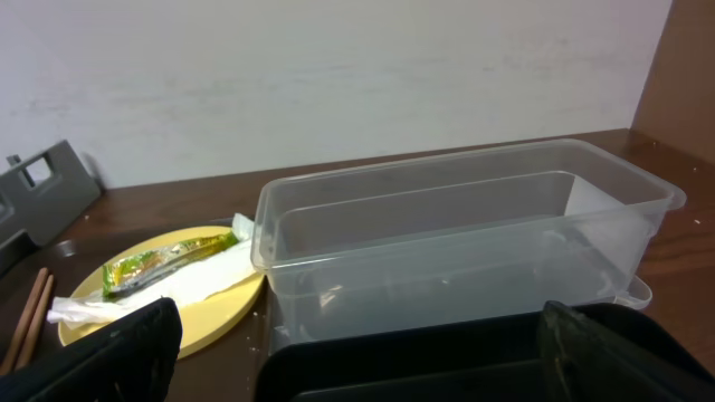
<question>Whether the plate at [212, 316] is to the gripper's right. Answer yes or no.</question>
<answer>No.</answer>
<question>Tell me how much farther the gripper must advance to line up with the plate.</question>
<answer>About 0.183 m.</answer>
